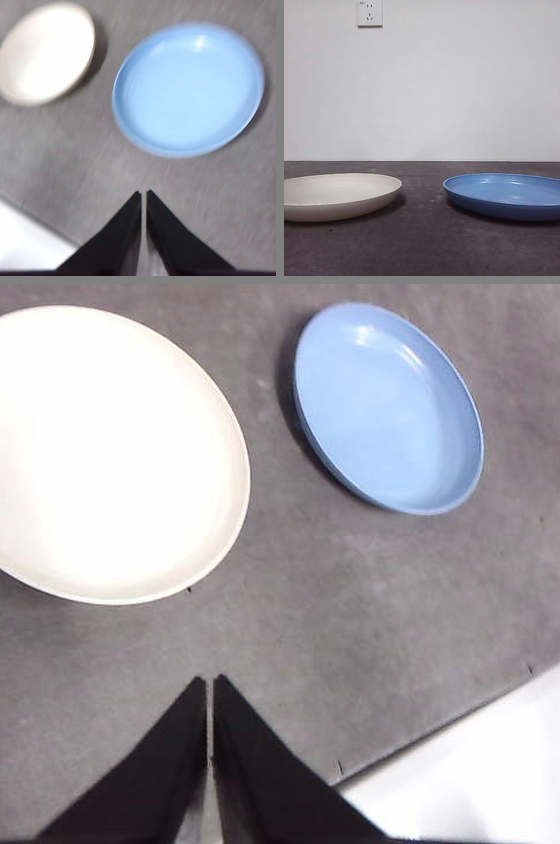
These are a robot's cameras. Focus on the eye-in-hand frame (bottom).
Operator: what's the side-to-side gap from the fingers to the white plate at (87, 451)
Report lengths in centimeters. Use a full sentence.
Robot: The lateral move that lines the hand up with the white plate at (87, 451) is 8.2 centimeters left.
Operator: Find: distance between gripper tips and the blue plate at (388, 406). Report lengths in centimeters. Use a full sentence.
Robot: The distance separating the blue plate at (388, 406) from the fingertips is 43.3 centimeters.
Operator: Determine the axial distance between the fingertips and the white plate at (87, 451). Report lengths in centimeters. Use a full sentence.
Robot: The remaining forward travel before the fingers are even with the white plate at (87, 451) is 24.6 centimeters.
